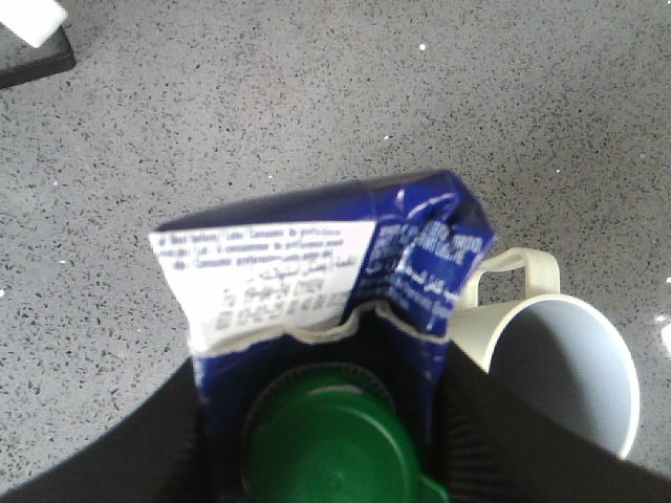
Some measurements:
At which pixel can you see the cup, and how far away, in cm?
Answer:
(x=566, y=371), 27 centimetres
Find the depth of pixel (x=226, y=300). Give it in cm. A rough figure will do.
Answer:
8
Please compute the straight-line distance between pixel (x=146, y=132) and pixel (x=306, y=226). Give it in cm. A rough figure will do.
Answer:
26
